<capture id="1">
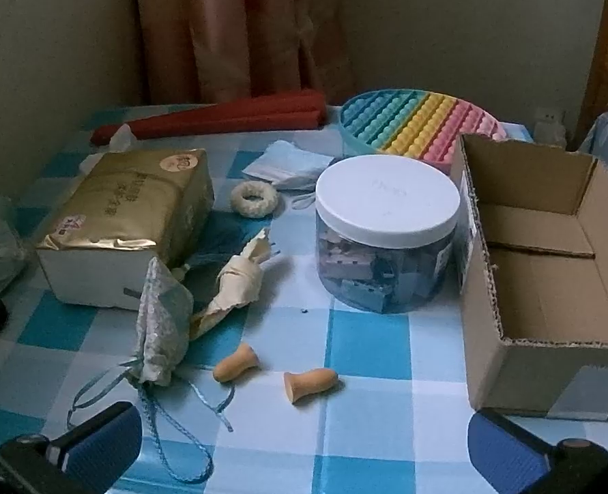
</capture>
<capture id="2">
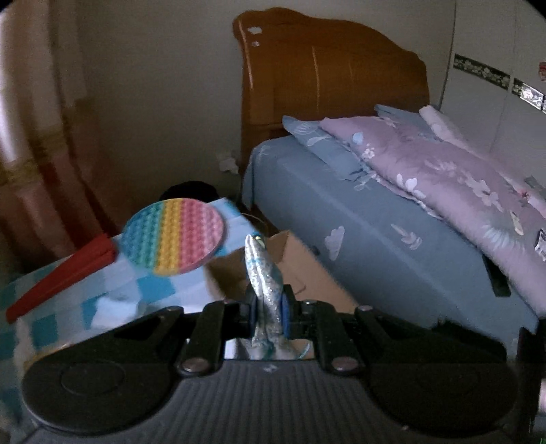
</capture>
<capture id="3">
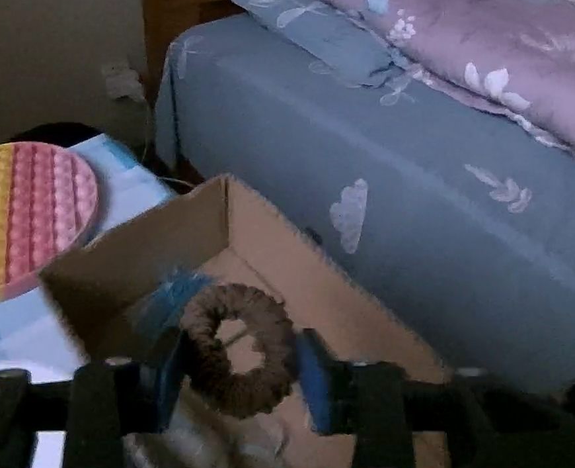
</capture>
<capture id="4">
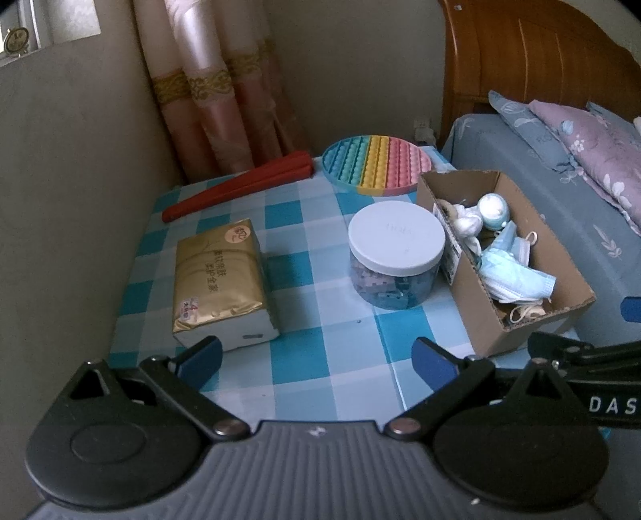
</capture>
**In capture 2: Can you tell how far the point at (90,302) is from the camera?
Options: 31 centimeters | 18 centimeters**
31 centimeters

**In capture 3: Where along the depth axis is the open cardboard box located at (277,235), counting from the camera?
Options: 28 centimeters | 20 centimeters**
28 centimeters

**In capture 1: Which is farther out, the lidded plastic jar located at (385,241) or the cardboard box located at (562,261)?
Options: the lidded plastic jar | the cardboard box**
the cardboard box

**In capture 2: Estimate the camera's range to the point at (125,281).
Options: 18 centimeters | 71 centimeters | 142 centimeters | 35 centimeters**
35 centimeters

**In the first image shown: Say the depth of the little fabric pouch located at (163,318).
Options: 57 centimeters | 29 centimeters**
29 centimeters

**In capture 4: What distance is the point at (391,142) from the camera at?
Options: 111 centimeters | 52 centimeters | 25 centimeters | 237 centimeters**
52 centimeters

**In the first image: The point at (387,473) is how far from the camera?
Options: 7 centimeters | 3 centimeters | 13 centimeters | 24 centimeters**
24 centimeters

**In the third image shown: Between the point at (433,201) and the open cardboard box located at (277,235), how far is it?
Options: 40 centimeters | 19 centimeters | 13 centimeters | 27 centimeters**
40 centimeters

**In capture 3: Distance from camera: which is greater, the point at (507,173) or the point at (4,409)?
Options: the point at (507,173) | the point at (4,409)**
the point at (507,173)

